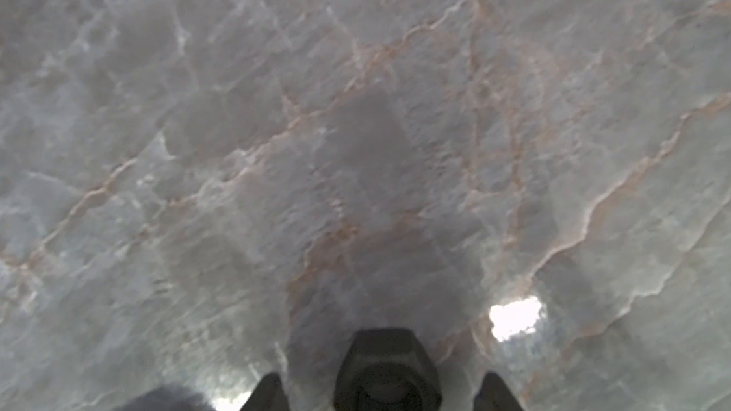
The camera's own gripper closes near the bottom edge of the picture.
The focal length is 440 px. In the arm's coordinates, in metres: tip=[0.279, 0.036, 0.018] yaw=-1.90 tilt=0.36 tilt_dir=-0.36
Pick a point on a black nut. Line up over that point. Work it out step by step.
Black nut: at (389, 398)
Going straight down, the gripper lands at: (377, 405)
Error right in the picture ≈ 0.002 m
Error up in the picture ≈ 0.003 m
Picture right, in the arm's axes = (cos(yaw), sin(yaw)) = (cos(-1.90), sin(-1.90)) = (-0.323, -0.946)
Picture up, in the arm's axes = (-sin(yaw), cos(yaw)) = (0.946, -0.323)
Move = error right × picture right + error up × picture up = 0.002 × (-0.323, -0.946) + 0.003 × (0.946, -0.323) = (0.002, -0.003) m
Goal = tip + move = (0.279, 0.036) + (0.002, -0.003) = (0.281, 0.033) m
Length of the move = √(0.002² + (-0.003)²) = 0.004 m
Already lined up (within 0.02 m)? 0.004 < 0.02, so yes
